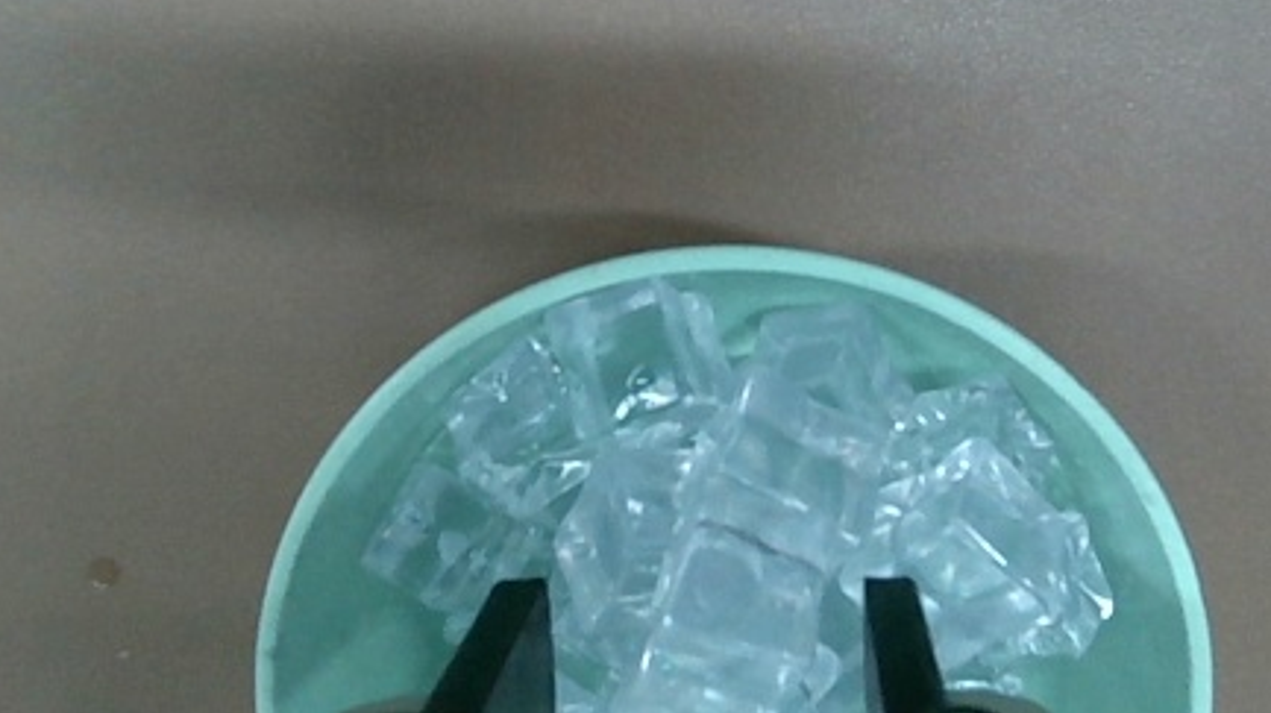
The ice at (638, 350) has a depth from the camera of 0.17 m.
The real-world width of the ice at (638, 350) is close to 0.02 m.
